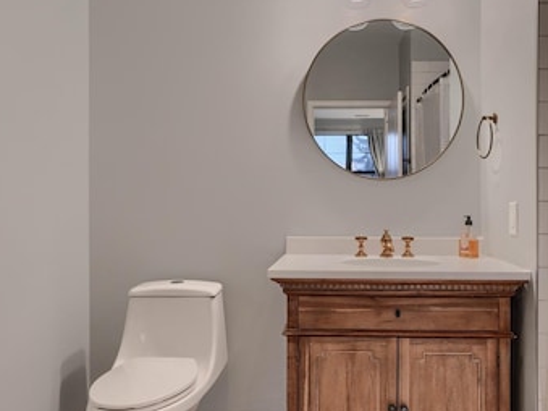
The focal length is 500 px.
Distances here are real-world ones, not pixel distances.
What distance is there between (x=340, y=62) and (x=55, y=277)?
1.55 metres

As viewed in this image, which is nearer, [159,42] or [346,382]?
[346,382]

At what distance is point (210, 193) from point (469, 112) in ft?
4.13

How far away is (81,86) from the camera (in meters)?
2.36

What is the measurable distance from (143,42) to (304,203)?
107 cm

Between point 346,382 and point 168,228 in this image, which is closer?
point 346,382

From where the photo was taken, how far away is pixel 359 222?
229 centimetres

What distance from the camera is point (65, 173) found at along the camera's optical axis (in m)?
2.24

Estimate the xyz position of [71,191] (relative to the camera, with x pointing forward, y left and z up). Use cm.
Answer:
(229, 88, 6)

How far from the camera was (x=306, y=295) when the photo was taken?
177cm

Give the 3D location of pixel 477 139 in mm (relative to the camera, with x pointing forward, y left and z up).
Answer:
(2130, -906, 291)

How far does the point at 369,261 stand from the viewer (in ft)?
6.99

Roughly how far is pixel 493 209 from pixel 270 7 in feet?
4.45

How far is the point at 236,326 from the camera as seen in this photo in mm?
2372

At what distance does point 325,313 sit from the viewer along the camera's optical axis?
176cm

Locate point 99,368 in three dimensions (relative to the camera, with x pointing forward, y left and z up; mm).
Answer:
(2451, 812, -764)

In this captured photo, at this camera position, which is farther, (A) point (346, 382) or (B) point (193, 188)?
(B) point (193, 188)

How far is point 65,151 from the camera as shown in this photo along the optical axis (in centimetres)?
223

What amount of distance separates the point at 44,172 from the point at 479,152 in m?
1.85

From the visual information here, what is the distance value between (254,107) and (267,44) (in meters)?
0.30

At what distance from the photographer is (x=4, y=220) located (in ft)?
6.04
